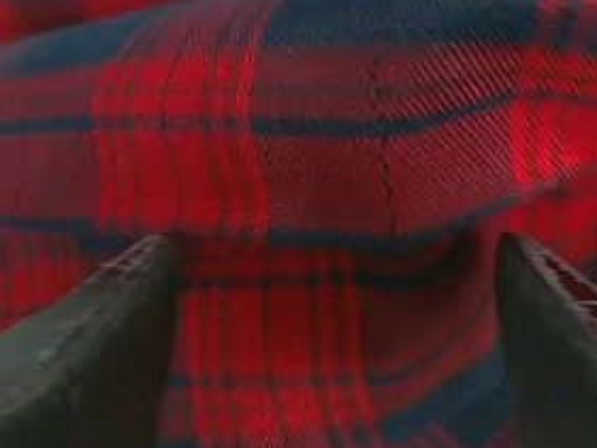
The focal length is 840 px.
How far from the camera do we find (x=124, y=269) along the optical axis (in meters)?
0.125

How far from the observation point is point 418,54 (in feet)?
0.456

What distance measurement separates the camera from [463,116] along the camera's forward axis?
139mm

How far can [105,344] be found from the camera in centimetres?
10.3

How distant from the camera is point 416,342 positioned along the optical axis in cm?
19.5

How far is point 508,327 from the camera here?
135 millimetres

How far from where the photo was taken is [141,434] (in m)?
0.122
